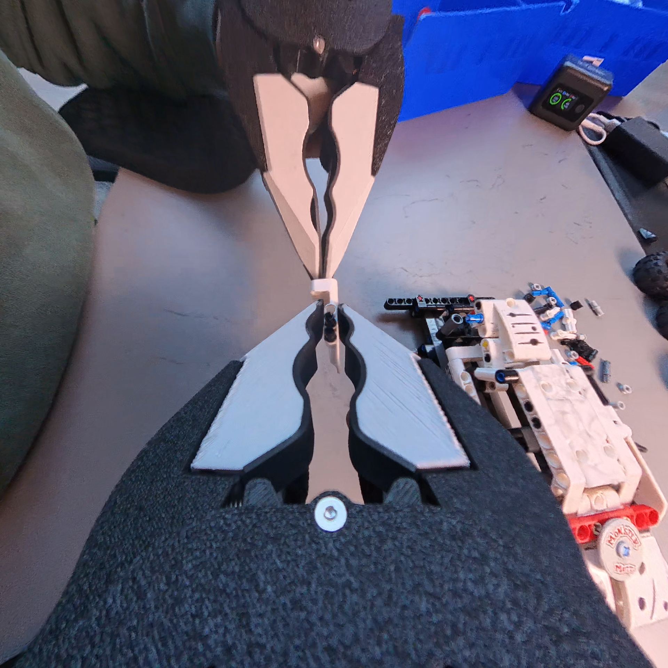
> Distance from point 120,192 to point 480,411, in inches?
About 12.4 inches, straight-line.
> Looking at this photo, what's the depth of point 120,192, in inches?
It's about 9.6 inches away.
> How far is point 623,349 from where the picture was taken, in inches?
10.7 inches, roughly.
